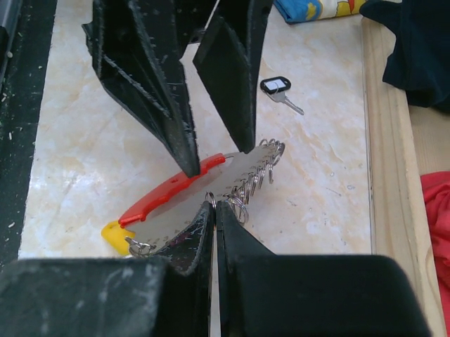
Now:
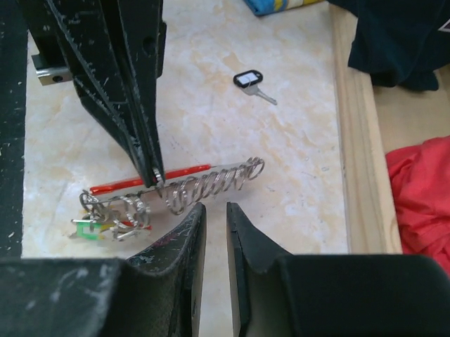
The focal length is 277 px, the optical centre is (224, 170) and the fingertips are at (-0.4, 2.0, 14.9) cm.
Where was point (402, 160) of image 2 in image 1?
[439, 185]
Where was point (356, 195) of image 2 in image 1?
[384, 219]
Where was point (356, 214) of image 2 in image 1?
[384, 239]
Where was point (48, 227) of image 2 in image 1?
[51, 220]
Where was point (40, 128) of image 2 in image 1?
[55, 115]
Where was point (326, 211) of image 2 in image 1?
[350, 233]
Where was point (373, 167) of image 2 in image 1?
[407, 189]
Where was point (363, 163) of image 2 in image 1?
[396, 184]
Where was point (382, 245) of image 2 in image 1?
[415, 277]
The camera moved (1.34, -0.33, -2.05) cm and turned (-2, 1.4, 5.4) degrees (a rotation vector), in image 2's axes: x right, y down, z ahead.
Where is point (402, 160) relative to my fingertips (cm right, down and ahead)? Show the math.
Match in image 1: (439, 185)
Lens distortion: small
Corrected for the turn = (439, 185) rotated by (2, -1.4, -5.4) degrees = (428, 156)
Disparity in x = 428 - 402 = 26 px
Pixels from centre = 428 - 224 = 204 px
Depth = (focal length * move right - pixels from centre * move ahead) / disparity = (277 * 1.34 - 204 * (-2.05)) / 26 = (371.18 - (-418.2)) / 26 = 789.38 / 26 = 30.4 cm
Right of the camera: about 19.8 cm
Down from the camera: about -1.2 cm
Offset = (right, down, depth) - fingertips = (19.8, -1.2, 30.4) - (-0.4, 2.0, 14.9) = (20.2, -3.2, 15.5) cm
Between the fingers? no
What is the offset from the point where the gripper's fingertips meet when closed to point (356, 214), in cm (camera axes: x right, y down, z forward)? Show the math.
Match in image 1: (384, 239)
Lens distortion: small
Corrected for the turn = (384, 239) rotated by (2, -1.4, -5.4) degrees = (379, 213)
Disparity in x = 379 - 356 = 23 px
Pixels from centre = 379 - 224 = 155 px
Depth = (focal length * move right - pixels from centre * move ahead) / disparity = (277 * 1.34 - 155 * (-2.05)) / 23 = (371.18 - (-317.75)) / 23 = 688.93 / 23 = 30.0 cm
Right of the camera = (x - centre x) * depth / focal length = (356 - 224) * 30.0 / 277 = 14.3 cm
Down from the camera = (y - centre y) * depth / focal length = (214 - 170) * 30.0 / 277 = 4.8 cm
Offset = (right, down, depth) - fingertips = (14.3, 4.8, 30.0) - (-0.4, 2.0, 14.9) = (14.7, 2.8, 15.1) cm
Between the fingers? no
